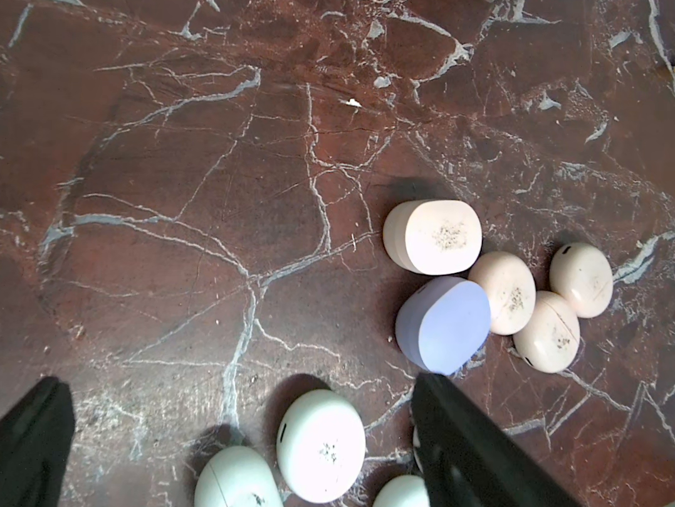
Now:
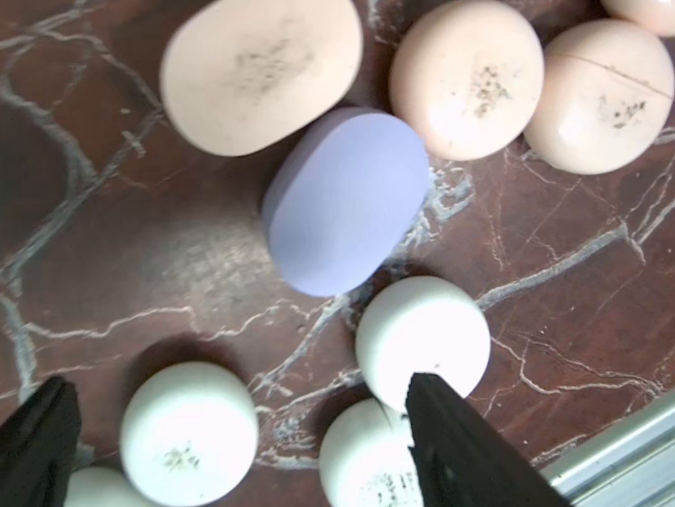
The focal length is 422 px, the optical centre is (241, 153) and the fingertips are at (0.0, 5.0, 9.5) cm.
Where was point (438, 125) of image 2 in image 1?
[493, 306]
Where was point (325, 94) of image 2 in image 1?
[464, 264]
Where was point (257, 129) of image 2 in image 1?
[437, 264]
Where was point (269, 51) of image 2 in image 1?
[453, 232]
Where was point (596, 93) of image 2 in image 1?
[553, 325]
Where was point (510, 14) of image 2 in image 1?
[526, 269]
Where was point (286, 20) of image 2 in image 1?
[461, 223]
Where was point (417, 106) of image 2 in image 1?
[487, 291]
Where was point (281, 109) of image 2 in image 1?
[448, 260]
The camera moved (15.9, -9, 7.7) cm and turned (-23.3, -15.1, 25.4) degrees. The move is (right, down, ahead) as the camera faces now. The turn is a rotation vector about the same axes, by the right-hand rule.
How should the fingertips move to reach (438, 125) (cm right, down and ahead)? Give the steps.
Match in image 1: (493, 306)
Lens distortion: small
With the camera's turn undone = (493, 306) rotated by (23.3, 15.1, -25.4) degrees = (685, -31)
Parallax in x = 685 - 438 = 247 px
Pixels from centre = 685 - 241 = 444 px
Depth = (focal length * move right - pixels from centre * move ahead) / parallax = (422 * 15.9 - 444 * 7.7) / 247 = (6709.8 - 3418.8) / 247 = 3291 / 247 = 13.3 cm
Right of the camera = (x - centre x) * depth / focal length = (438 - 241) * 13.3 / 422 = 6.2 cm
Down from the camera = (y - centre y) * depth / focal length = (125 - 153) * 13.3 / 422 = -0.9 cm
From the fingertips = (right, down, depth) - fingertips = (6.2, -0.9, 13.3) - (0.0, 5.0, 9.5) = (6.2, -5.9, 3.8) cm
Would closing now pinch that exact spot? no
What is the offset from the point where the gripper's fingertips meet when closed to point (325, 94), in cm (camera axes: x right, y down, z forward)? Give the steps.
Match in image 1: (464, 264)
Lens distortion: small
With the camera's turn undone = (464, 264) rotated by (23.3, 15.1, -25.4) degrees = (634, -63)
Parallax in x = 634 - 325 = 309 px
Pixels from centre = 634 - 241 = 393 px
Depth = (focal length * move right - pixels from centre * move ahead) / parallax = (422 * 15.9 - 393 * 7.7) / 309 = (6709.8 - 3026.1) / 309 = 3683.7 / 309 = 11.9 cm
Right of the camera = (x - centre x) * depth / focal length = (325 - 241) * 11.9 / 422 = 2.4 cm
Down from the camera = (y - centre y) * depth / focal length = (94 - 153) * 11.9 / 422 = -1.7 cm
From the fingertips = (right, down, depth) - fingertips = (2.4, -1.7, 11.9) - (0.0, 5.0, 9.5) = (2.4, -6.7, 2.4) cm
Would closing now pinch that exact spot? no
